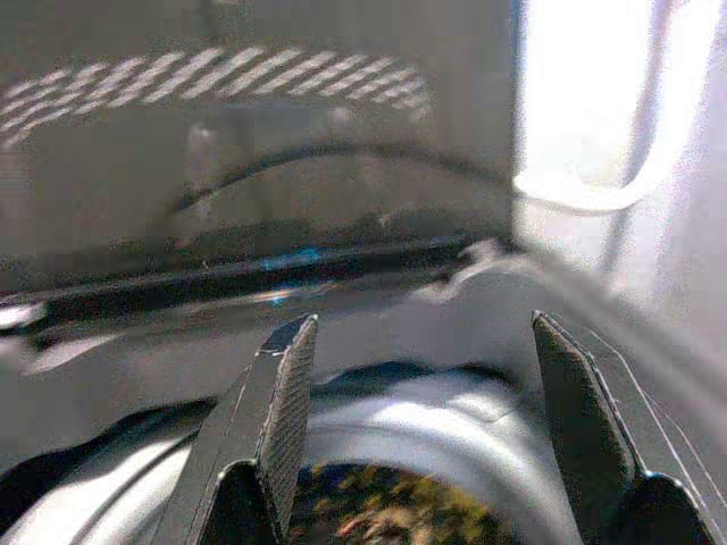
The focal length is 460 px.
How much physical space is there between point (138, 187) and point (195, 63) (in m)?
0.091

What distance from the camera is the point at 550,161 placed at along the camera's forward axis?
0.527 m

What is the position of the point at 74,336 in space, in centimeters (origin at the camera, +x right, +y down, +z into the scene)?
(-19.8, 4.4, 31.0)

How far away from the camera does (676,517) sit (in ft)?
0.204

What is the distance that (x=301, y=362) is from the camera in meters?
0.094

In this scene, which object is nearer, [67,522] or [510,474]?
[67,522]

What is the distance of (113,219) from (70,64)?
0.097 meters

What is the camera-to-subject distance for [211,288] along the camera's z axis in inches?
13.48

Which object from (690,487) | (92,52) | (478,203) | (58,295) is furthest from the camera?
(478,203)

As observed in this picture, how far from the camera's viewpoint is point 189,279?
1.122ft

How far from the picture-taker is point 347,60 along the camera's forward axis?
305 millimetres

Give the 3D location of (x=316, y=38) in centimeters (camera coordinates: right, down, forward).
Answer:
(-3.3, -14.9, 29.5)

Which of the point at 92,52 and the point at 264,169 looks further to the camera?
the point at 264,169

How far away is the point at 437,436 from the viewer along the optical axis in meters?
0.421

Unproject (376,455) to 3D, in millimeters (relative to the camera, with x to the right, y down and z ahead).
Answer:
(8, 175, 437)

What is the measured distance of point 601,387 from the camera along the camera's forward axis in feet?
0.255

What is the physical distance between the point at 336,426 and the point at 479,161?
0.880 ft

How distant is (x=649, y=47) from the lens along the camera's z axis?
50.2 cm

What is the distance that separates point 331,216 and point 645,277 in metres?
0.512

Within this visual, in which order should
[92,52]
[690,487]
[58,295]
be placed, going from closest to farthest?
[690,487], [92,52], [58,295]

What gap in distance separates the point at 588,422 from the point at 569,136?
51.4 centimetres

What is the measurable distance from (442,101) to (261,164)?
0.137 meters

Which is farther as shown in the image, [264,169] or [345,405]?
[345,405]
